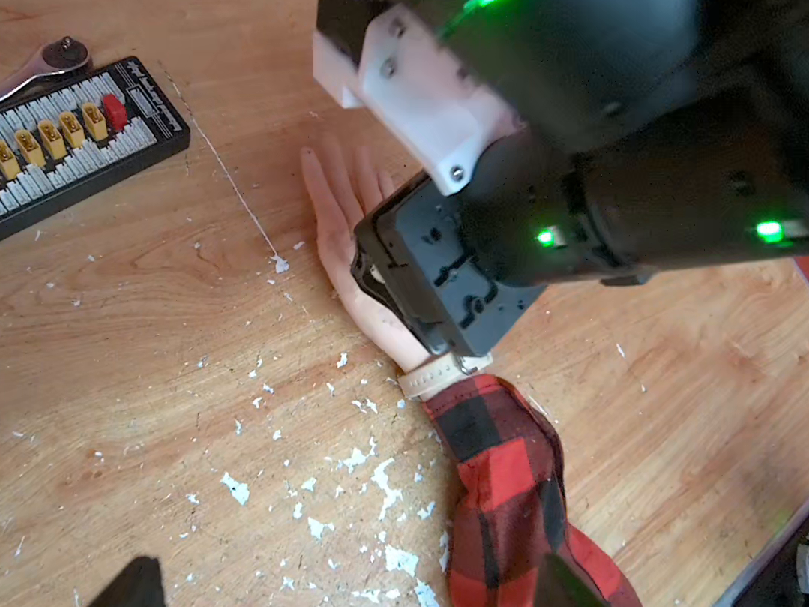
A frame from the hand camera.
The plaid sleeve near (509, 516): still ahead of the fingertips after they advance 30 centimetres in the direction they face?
no
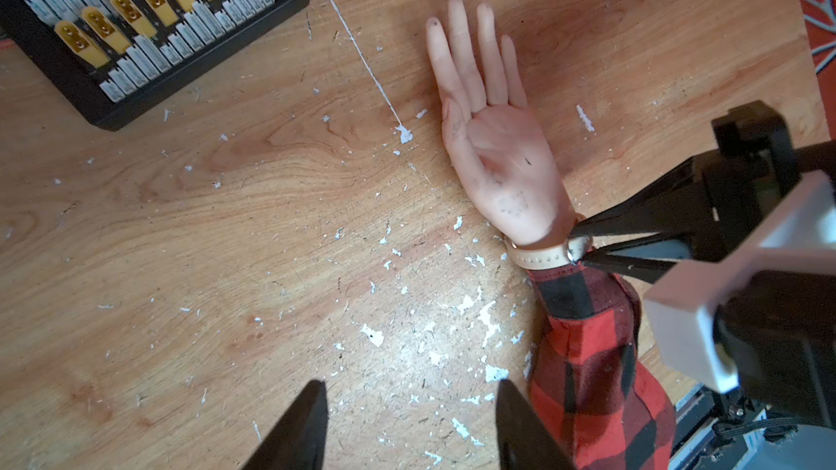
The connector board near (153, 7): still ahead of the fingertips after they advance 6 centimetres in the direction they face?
yes
